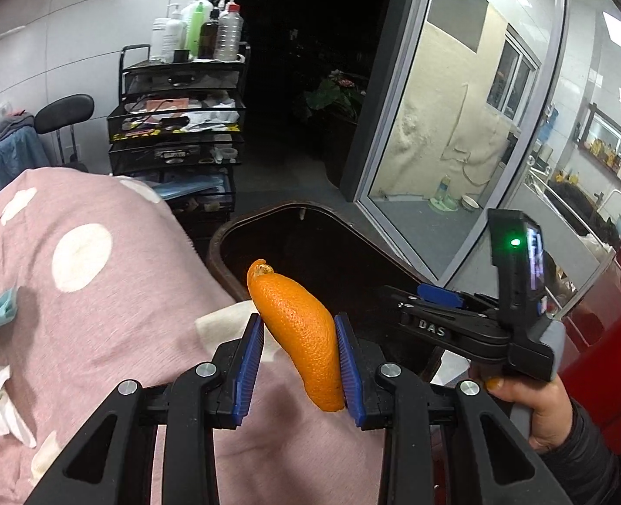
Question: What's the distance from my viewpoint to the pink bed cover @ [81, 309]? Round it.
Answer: It's about 14 cm away.

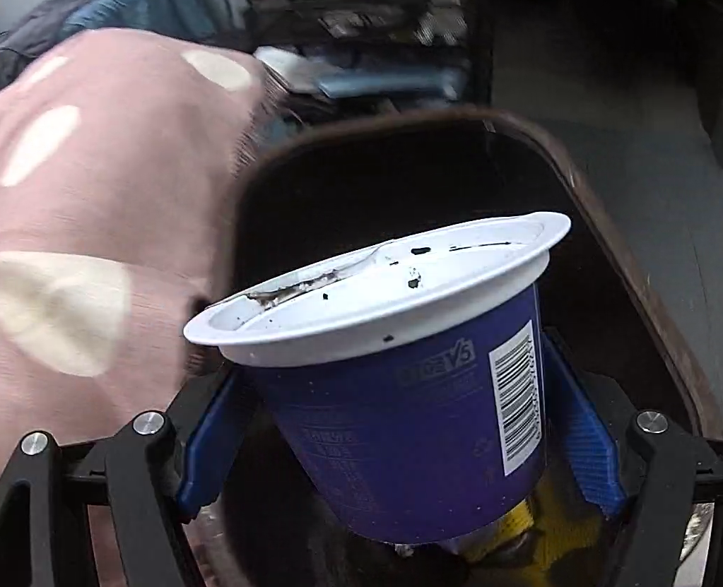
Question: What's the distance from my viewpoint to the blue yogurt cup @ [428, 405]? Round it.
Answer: It's about 8 cm away.

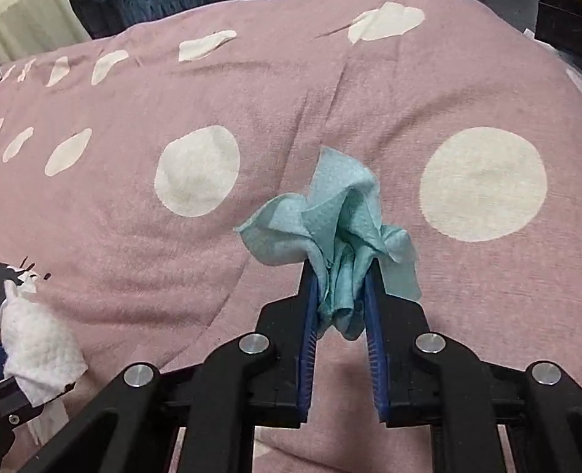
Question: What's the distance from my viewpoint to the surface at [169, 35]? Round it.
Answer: It's about 41 cm away.

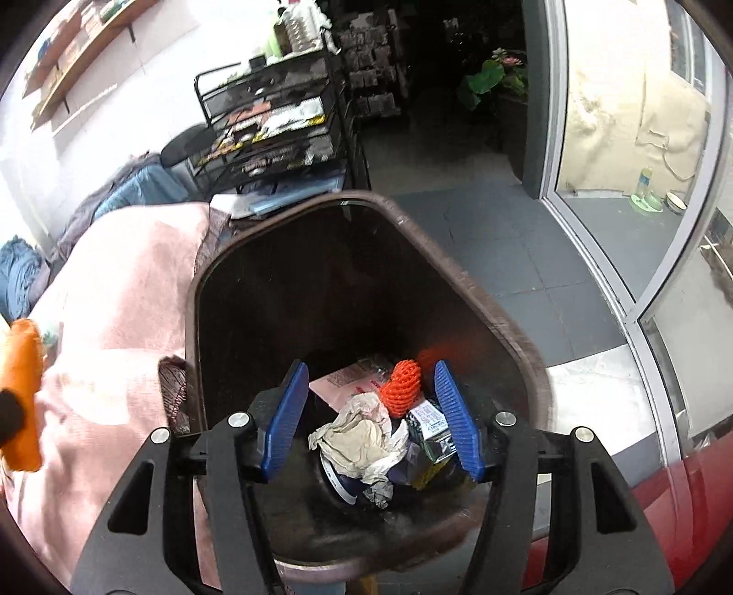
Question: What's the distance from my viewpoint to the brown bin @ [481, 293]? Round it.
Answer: It's about 17 cm away.

